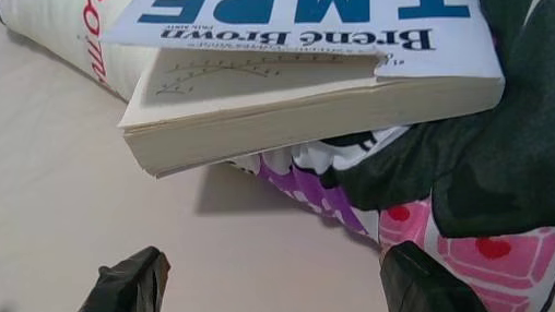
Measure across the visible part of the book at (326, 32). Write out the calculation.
Physical span ≈ 13.9 cm
Endpoints: (147, 69), (478, 2)
Apparent span = √((478 − 147)² + (69 − 2)²) = 338 px
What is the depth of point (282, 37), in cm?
17.1
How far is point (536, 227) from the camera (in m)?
0.133
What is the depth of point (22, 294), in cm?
25.4
